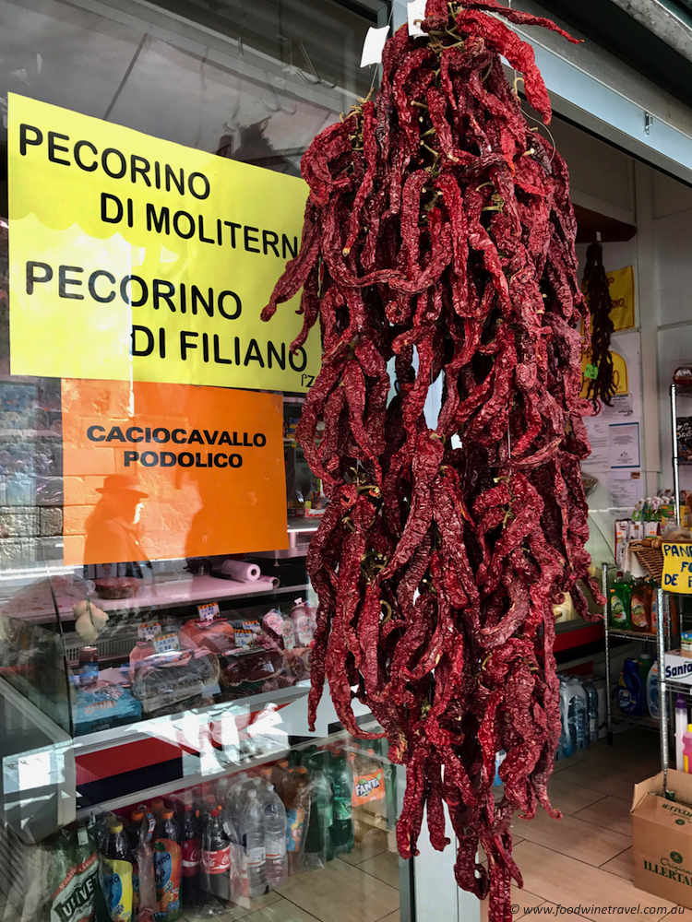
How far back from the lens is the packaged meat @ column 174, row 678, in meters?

2.70 metres

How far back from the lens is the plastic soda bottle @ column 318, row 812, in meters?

2.98 metres

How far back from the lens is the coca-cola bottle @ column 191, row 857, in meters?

2.77 metres

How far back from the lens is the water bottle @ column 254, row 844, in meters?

2.84 metres

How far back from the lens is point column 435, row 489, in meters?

2.20 metres

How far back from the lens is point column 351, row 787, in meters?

3.04 metres

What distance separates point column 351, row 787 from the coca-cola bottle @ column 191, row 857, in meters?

0.54 metres

